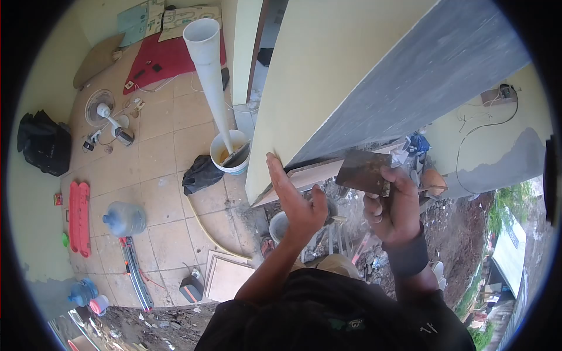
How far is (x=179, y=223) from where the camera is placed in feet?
4.115

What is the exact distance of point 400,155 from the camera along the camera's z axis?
1.779 m

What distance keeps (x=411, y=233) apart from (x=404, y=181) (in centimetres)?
7.8

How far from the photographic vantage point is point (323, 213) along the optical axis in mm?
309

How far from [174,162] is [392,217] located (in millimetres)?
1572

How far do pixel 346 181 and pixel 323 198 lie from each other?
0.257 feet

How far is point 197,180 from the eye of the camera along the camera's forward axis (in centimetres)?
118.1

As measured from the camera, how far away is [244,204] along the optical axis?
142.9 centimetres

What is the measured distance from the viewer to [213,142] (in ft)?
3.737

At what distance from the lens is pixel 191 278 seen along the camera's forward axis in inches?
43.28

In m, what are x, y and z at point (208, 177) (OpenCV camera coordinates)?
(-0.564, -0.023, 1.286)

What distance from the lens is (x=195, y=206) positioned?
1.332 metres

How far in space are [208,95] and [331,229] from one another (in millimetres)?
1560

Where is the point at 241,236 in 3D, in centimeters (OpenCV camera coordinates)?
(-33.8, 45.7, 139.0)

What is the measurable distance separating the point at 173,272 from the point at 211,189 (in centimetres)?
81.2

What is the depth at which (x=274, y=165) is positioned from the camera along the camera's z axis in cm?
30.5

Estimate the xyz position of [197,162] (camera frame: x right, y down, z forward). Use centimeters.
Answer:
(-62.6, -12.8, 120.9)
